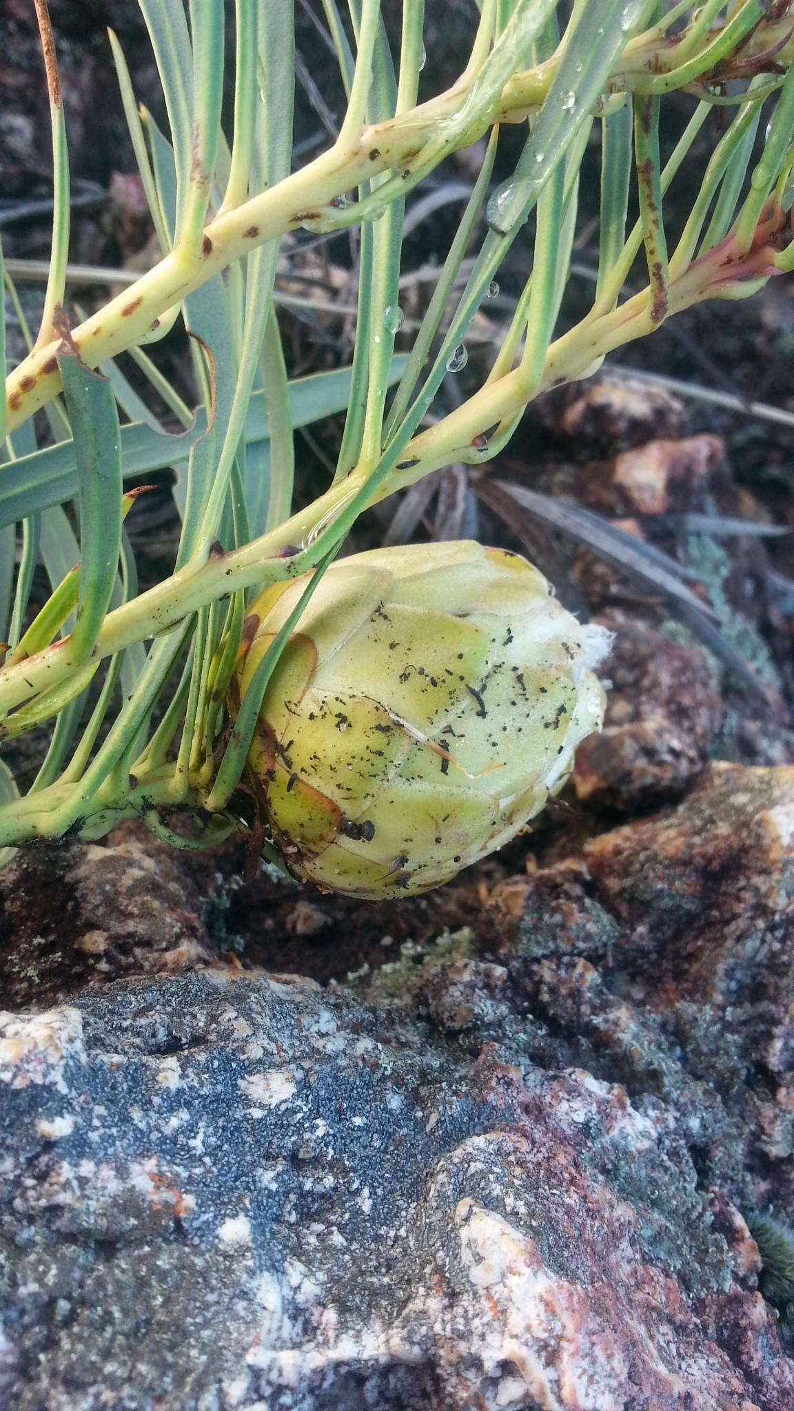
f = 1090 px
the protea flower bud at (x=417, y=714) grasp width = 2 inches
